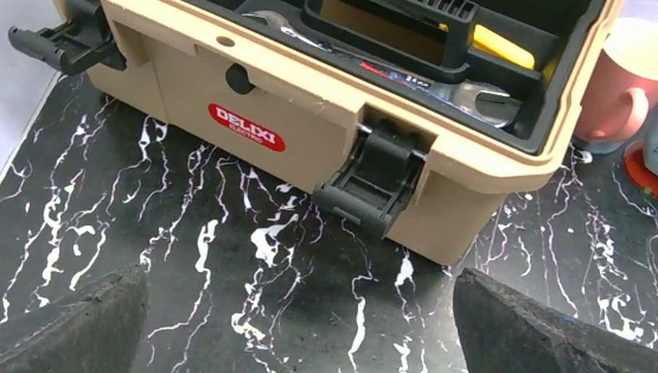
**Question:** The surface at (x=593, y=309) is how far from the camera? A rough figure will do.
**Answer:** 44 centimeters

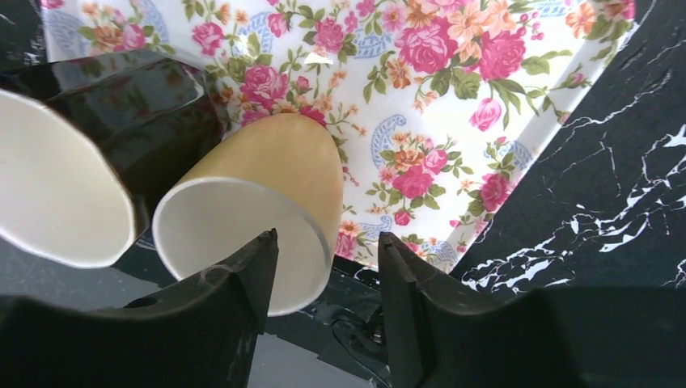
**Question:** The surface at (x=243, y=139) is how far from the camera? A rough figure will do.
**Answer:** 16 centimeters

